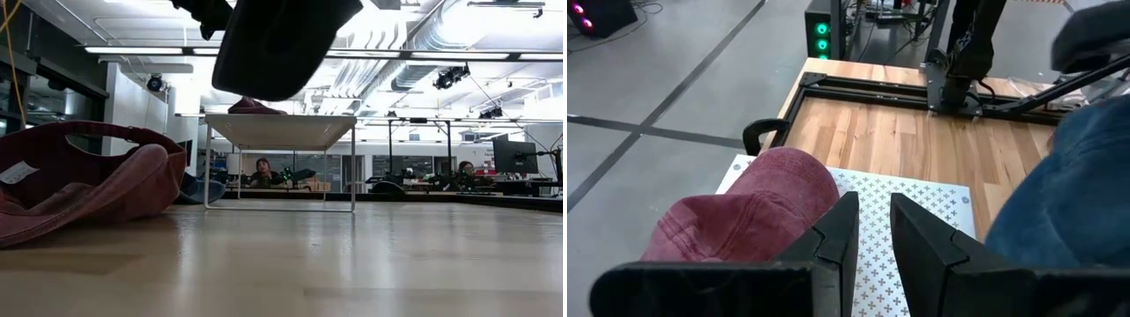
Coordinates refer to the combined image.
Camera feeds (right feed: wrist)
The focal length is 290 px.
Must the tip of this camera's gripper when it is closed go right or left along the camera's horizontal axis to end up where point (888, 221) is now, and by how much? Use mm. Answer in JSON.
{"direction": "right", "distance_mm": 35}

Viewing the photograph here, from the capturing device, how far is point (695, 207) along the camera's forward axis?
253 millimetres

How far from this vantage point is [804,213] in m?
0.287

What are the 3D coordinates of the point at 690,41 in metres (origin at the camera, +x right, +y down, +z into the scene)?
(-1.451, -1.085, 2.549)

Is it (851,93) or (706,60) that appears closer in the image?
(851,93)

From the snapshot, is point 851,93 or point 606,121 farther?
point 606,121

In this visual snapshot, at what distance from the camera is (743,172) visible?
342 mm

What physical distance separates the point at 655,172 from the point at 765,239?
5.457ft

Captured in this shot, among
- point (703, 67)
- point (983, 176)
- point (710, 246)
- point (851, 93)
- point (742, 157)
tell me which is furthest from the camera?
point (703, 67)

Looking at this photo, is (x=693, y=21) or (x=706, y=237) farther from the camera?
(x=693, y=21)

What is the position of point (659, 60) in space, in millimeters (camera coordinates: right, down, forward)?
(-1580, -831, 2326)

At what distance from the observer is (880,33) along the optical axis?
103.77 inches

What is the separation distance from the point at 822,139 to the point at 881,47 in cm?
211.2

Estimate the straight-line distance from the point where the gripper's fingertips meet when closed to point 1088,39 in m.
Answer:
0.181

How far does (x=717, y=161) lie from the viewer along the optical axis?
164.5 centimetres

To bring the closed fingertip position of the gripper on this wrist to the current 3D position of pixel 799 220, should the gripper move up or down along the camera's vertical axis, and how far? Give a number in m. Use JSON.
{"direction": "down", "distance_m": 0.037}

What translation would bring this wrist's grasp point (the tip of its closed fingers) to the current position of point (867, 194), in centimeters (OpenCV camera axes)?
(1.2, 2.4, 25.1)

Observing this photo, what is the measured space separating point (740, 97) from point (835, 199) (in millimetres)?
1942

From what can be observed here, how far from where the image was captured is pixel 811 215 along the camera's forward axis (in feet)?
0.964

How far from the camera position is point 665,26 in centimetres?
270.9

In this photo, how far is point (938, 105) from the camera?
26.66 inches

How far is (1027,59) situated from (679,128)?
2.645 meters

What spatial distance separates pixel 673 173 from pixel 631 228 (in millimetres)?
342

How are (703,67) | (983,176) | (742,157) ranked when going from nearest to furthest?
(742,157), (983,176), (703,67)

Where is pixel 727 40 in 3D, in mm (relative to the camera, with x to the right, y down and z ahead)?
(-1122, -1106, 2586)

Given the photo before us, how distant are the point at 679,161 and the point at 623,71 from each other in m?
1.200

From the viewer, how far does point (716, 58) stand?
7.770 feet
